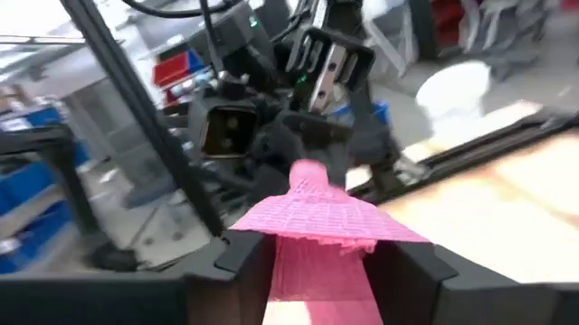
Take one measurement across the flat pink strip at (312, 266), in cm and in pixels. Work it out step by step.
Actual span: about 4.9 cm
Edges: (287, 302), (360, 201)
Apparent span = sqrt((360 - 287)^2 + (302 - 201)^2) = 125 px
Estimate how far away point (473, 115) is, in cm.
160.1
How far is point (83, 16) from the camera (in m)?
0.445
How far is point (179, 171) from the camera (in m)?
0.536
